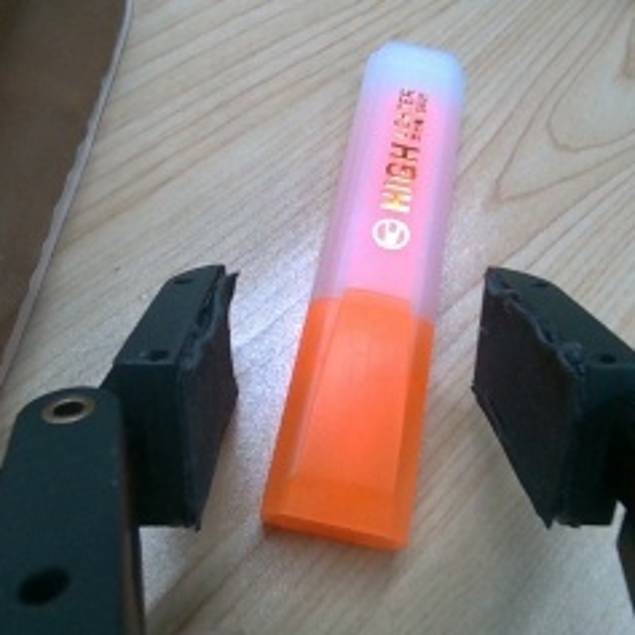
**Hey, how wide's the highlighter, in centimetres? Reply in plain English.**
The highlighter measures 2.2cm across.

**The highlighter is how far from the camera, in centimetres? Reply in plain English.**
The z-distance from the camera to the highlighter is 9.1cm.

